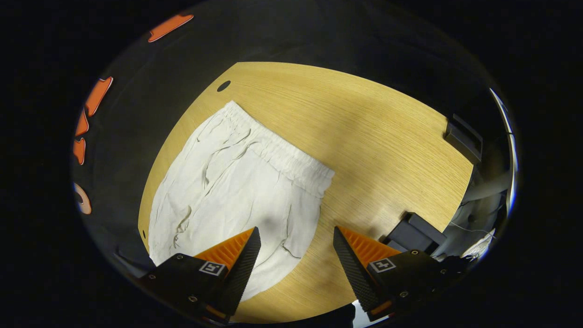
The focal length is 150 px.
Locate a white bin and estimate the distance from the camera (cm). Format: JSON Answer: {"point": null, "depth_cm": null}
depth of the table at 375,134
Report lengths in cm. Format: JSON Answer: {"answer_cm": 17.2}
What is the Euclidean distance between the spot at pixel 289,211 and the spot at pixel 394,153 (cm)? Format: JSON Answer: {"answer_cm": 15.4}
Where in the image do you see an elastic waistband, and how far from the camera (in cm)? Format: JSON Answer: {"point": [282, 155], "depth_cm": 20.1}
